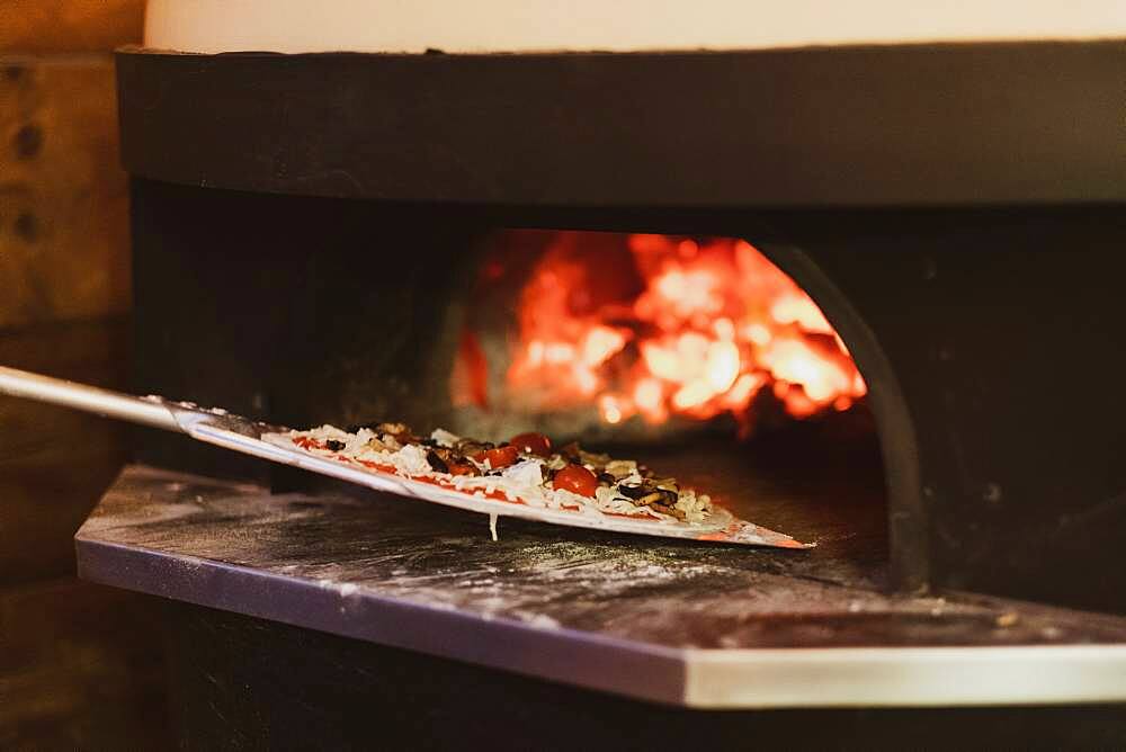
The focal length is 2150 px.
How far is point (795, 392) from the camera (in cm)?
162.5
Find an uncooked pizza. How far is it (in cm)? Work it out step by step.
Pixel: (532, 482)
Opposite edges: (261, 437), (802, 545)
Apparent size = sqrt((802 - 261)^2 + (545 - 437)^2) = 552 px
True size: about 33.8 cm
Distance = focal length * true size / apparent size = 2150 * 33.8 / 552 = 131.6 cm
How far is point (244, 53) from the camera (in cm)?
124.8
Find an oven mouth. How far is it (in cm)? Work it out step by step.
Pixel: (685, 377)
Opposite edges: (465, 272), (918, 549)
Apparent size = sqrt((918 - 465)^2 + (549 - 272)^2) = 531 px
True size: about 39.7 cm
Distance = focal length * true size / apparent size = 2150 * 39.7 / 531 = 160.7 cm
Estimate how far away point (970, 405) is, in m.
1.186
